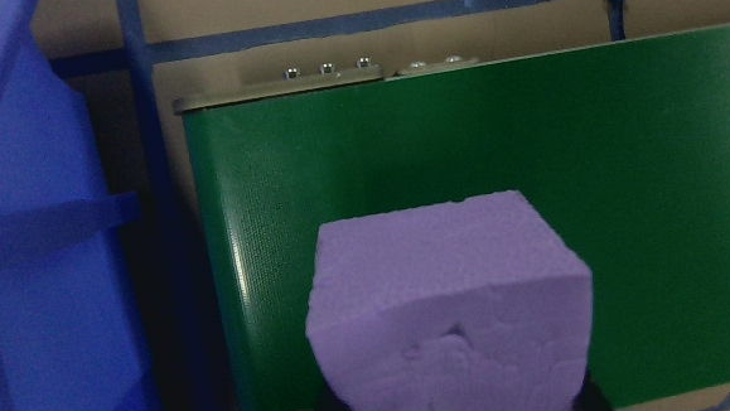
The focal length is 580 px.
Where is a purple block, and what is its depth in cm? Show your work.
Pixel: (448, 343)
Edges: (307, 332), (590, 332)
Apparent size = 590 - 307 = 283 px
Physical size ≈ 6.4 cm
Depth = focal length * physical size / apparent size = 580 * 6.4 / 283 = 13.1 cm
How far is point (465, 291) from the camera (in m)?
0.130
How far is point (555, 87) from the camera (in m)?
0.214
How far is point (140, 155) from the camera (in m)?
0.272
